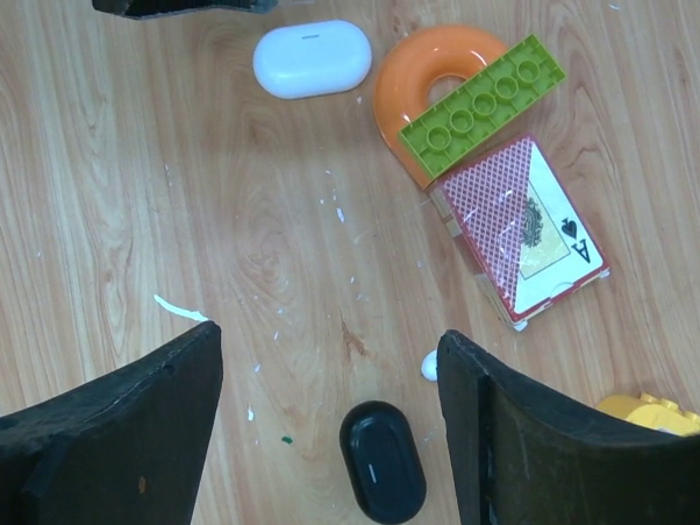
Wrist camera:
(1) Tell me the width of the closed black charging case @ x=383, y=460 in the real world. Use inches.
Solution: 1.5 inches
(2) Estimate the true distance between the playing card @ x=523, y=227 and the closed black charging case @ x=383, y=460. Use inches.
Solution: 5.8 inches
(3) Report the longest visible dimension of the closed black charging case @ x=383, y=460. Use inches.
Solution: 2.6 inches
